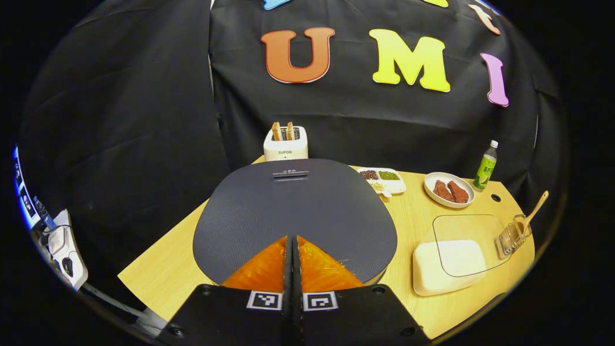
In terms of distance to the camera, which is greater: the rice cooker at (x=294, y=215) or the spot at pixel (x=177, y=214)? the spot at pixel (x=177, y=214)
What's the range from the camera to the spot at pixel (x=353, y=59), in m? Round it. 0.58 m
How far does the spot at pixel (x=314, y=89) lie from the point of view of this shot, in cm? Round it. 67 cm
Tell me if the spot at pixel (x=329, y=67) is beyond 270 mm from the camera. yes
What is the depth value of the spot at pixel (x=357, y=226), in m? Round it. 0.17 m
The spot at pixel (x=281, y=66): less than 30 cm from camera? no
